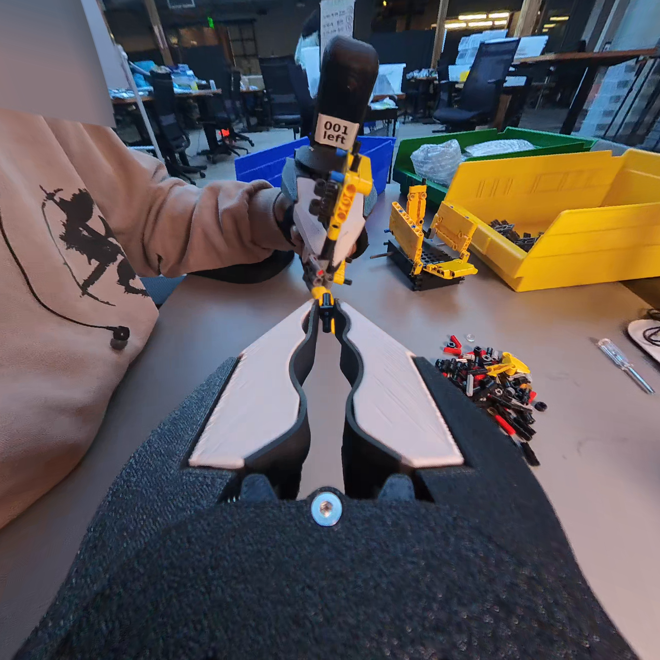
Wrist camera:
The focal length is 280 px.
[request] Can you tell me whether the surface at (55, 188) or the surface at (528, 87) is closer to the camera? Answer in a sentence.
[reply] Of the surface at (55, 188) and the surface at (528, 87), the one in front from the camera's view is the surface at (55, 188).
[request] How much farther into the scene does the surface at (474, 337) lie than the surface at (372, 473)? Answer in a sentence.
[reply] The depth offset of the surface at (474, 337) relative to the surface at (372, 473) is 213 mm.
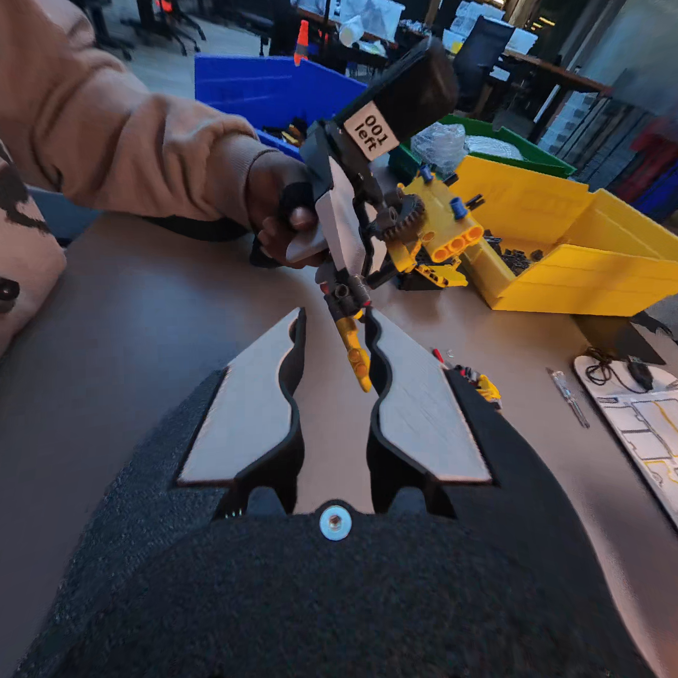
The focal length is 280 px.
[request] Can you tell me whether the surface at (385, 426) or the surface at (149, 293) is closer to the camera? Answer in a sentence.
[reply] Of the surface at (385, 426) and the surface at (149, 293), the one in front from the camera's view is the surface at (385, 426).
